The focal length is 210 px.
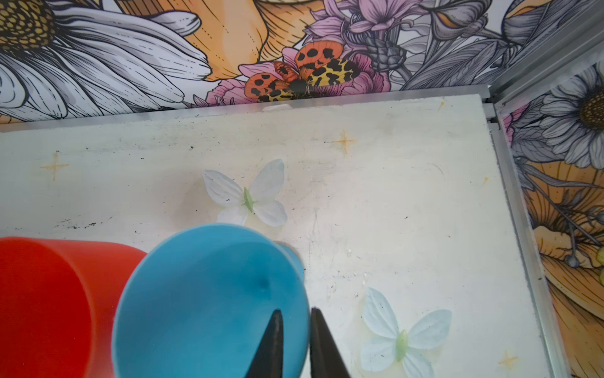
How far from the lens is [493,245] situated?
0.868 ft

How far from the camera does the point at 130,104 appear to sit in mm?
288

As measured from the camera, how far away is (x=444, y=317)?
0.818 feet

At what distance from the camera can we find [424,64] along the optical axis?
27.5 centimetres

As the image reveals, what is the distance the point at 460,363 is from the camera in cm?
24.1

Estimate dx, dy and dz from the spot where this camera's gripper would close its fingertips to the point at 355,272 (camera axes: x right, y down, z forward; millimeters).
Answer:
(73, 31, 162)

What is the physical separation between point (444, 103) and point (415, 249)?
196 mm

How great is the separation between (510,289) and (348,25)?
0.339 metres

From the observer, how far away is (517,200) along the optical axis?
1.056ft

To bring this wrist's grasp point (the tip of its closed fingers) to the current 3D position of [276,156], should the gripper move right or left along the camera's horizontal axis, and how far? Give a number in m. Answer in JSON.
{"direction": "left", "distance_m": 0.026}

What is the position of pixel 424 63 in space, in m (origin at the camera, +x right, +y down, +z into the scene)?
(0.167, -0.165, 0.274)

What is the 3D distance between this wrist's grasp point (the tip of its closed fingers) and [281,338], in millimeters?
17

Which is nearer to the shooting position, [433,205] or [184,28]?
[184,28]

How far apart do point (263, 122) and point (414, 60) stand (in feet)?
0.673

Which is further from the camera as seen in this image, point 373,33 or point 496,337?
point 496,337

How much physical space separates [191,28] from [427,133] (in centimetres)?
29.9

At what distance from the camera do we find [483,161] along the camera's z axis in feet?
0.927

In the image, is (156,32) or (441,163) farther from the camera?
(441,163)

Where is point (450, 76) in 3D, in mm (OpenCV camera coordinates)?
(221, -165, 302)

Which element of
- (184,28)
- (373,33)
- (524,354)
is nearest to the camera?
(184,28)

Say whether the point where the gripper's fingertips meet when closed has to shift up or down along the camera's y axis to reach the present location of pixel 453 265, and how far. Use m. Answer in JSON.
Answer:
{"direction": "down", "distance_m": 0.024}

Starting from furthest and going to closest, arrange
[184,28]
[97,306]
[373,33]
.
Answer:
1. [373,33]
2. [184,28]
3. [97,306]

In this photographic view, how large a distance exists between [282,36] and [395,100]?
17.3 centimetres

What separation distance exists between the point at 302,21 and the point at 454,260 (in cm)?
30.3

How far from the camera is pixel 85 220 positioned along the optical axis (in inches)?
10.27

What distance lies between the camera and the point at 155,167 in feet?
0.897

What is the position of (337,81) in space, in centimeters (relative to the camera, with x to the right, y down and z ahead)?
(5.7, -15.2, 28.9)
